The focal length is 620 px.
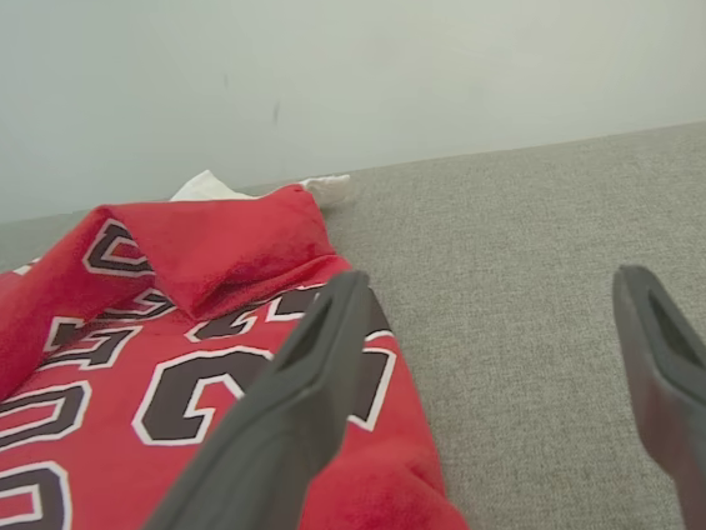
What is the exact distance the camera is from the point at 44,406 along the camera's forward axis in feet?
0.793

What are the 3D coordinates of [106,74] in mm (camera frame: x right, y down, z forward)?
(-209, -167, 605)

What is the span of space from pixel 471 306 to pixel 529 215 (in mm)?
83

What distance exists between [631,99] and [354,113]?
26.1 cm

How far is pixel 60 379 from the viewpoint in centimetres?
25.4

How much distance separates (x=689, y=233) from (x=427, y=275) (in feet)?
0.423

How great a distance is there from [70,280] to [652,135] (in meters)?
0.346

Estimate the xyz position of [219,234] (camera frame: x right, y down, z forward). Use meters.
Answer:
(-0.054, -0.013, 0.282)

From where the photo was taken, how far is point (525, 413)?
0.205 meters

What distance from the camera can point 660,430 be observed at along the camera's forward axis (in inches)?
3.09

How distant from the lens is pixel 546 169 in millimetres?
364

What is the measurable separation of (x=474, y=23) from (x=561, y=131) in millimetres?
128

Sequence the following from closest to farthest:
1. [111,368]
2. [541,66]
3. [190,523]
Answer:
[190,523]
[111,368]
[541,66]

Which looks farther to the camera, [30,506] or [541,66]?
[541,66]

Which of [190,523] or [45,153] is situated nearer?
[190,523]

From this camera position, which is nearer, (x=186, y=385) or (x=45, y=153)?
(x=186, y=385)

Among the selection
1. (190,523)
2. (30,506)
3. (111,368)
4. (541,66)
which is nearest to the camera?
(190,523)

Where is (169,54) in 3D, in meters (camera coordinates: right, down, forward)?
(-0.154, -0.183, 0.588)

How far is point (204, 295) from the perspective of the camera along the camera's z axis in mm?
268

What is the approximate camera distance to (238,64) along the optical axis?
583mm

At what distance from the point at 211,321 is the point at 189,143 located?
396 millimetres

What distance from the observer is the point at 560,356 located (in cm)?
22.1

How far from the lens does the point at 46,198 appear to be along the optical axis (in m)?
0.674
